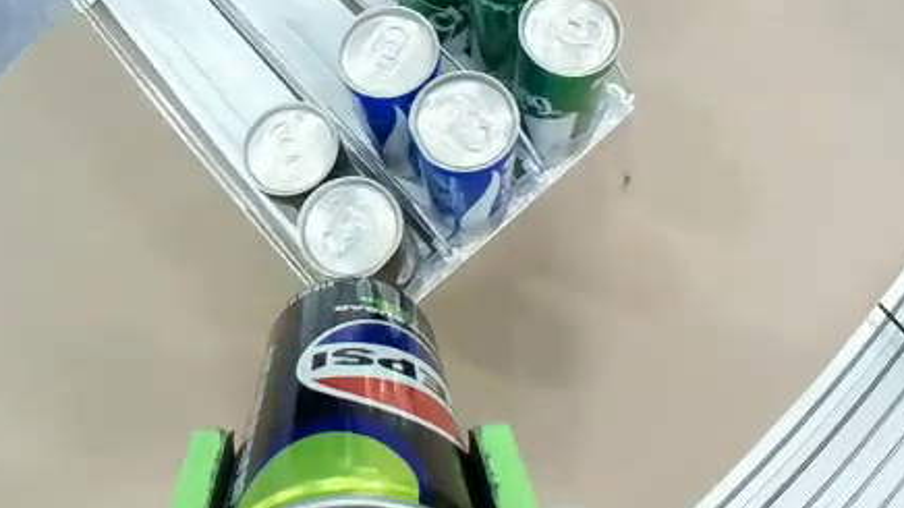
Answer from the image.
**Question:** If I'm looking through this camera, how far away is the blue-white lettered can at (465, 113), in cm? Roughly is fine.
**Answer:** Roughly 35cm.

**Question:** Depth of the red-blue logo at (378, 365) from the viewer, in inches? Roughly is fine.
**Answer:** Around 6in.

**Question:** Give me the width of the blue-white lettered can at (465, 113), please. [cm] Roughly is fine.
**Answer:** Roughly 5cm.

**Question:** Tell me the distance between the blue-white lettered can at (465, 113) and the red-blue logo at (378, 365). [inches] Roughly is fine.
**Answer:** Around 9in, point to point.

